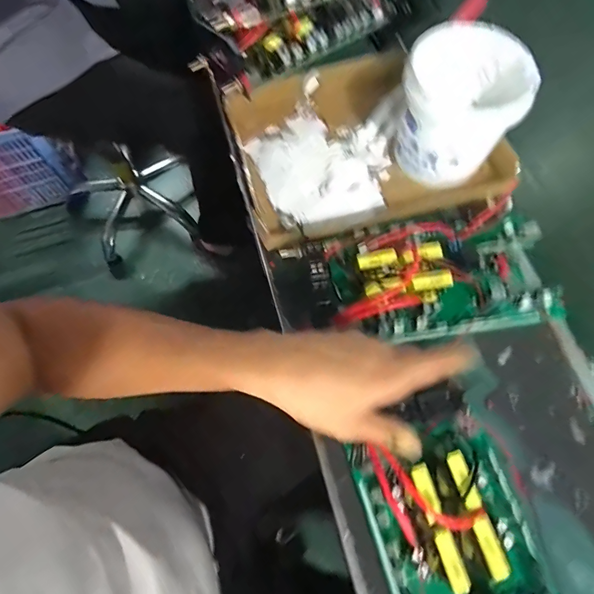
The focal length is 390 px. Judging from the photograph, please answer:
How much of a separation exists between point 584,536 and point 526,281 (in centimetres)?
24.2

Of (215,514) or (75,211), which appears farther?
(75,211)

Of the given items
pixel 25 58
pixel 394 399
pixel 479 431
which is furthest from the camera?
pixel 25 58

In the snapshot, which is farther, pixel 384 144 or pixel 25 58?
pixel 25 58

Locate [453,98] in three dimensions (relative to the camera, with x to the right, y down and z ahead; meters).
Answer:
(0.158, -0.201, 0.390)

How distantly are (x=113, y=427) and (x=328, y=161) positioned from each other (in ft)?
1.581

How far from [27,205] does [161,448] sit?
44.36 inches

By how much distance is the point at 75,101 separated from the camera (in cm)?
80.6

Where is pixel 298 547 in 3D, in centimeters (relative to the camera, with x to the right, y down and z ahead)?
(0.2, 33.1, 51.2)

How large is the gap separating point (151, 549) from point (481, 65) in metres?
0.565

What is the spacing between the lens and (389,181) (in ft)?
1.571

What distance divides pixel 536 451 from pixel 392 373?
204mm

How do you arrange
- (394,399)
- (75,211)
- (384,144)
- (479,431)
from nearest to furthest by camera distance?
(394,399)
(479,431)
(384,144)
(75,211)

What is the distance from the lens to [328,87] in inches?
20.64

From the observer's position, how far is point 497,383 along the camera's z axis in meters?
0.389

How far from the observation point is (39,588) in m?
0.216

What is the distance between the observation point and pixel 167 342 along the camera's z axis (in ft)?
0.949

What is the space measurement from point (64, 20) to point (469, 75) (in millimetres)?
753

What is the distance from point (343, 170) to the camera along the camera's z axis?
0.484 m

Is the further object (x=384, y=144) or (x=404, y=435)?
(x=384, y=144)

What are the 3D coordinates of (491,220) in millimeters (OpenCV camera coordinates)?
(227, -89, 451)

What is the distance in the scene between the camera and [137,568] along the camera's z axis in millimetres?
319

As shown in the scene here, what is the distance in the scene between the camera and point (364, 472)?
351 millimetres
